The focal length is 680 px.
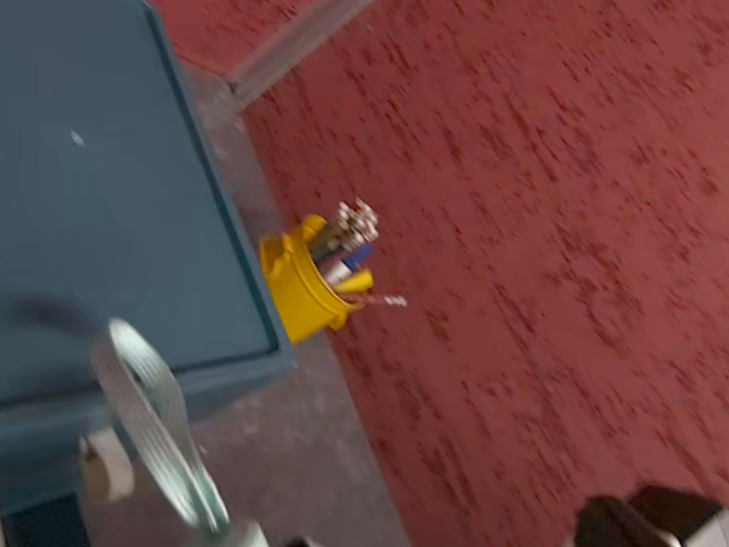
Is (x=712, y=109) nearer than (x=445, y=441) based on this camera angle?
Yes

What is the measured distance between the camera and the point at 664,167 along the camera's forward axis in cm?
74.8

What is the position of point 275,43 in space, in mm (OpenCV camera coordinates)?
(-129, -309, 935)

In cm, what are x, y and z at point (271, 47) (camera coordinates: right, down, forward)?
(-13.6, -30.5, 93.7)

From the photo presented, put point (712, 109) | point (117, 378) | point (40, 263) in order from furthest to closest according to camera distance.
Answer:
point (712, 109) > point (40, 263) > point (117, 378)

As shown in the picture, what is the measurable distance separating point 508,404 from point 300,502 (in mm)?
273

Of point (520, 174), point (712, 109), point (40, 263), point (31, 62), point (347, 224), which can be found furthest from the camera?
point (520, 174)

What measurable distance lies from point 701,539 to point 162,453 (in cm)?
16.7

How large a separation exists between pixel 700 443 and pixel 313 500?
371 mm

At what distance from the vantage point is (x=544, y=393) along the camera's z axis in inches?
31.60

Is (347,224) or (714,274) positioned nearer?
(347,224)

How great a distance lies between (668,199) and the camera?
2.452 ft

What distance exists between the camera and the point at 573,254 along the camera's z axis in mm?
789

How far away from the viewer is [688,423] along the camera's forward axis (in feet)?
2.44

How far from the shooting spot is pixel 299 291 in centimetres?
63.7

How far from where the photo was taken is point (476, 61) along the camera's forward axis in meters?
0.83

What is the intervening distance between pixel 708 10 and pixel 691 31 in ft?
0.08

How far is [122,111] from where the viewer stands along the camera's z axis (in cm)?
28.8

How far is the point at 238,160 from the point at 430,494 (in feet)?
1.42

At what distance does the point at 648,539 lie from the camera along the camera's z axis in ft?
0.31

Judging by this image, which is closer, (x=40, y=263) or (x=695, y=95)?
(x=40, y=263)

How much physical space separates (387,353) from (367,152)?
240 millimetres

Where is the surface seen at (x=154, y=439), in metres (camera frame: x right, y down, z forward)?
(-0.054, 0.038, 0.175)
